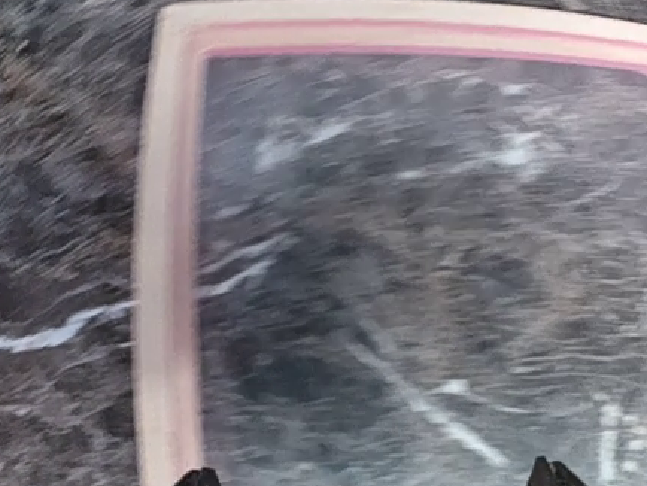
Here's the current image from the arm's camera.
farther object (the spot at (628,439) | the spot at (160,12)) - the spot at (160,12)
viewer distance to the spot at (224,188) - 21.9 cm
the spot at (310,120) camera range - 22.7 cm
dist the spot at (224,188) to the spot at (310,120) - 5.0 cm
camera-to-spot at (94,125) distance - 22.4 cm
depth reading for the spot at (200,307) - 20.8 cm
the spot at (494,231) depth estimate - 21.7 cm
